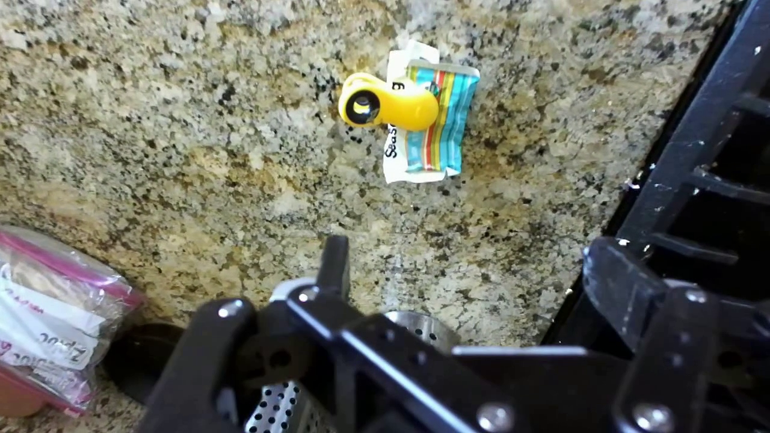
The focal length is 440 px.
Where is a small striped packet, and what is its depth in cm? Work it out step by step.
Pixel: (434, 155)
Edge pixels: (430, 170), (444, 64)
Apparent span = sqrt((444 - 430)^2 + (170 - 64)^2) = 107 px
Actual span ≈ 8.3 cm
Distance from the camera = focal length * actual span / apparent span = 440 * 8.3 / 107 = 34.1 cm
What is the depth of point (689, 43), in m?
0.297
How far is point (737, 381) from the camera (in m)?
0.115
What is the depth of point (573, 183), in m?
0.366
